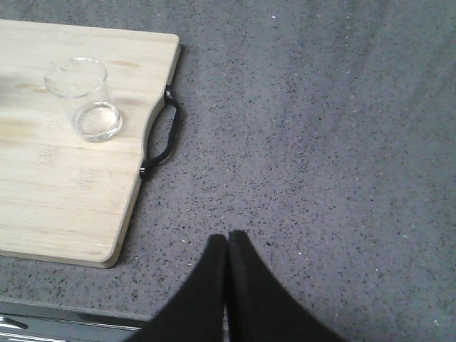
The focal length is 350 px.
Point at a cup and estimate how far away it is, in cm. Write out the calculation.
Location: (89, 112)
Opposite edges: (65, 113), (106, 86)
Apparent size = √((106 − 65)² + (113 − 86)²) = 49 px
Real size ≈ 4.0 cm
Distance = focal length × real size ÷ apparent size = 350 × 4.0 ÷ 49 = 28.6 cm
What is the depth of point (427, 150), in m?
0.34
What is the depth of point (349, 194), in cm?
31.5
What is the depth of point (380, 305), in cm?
26.2
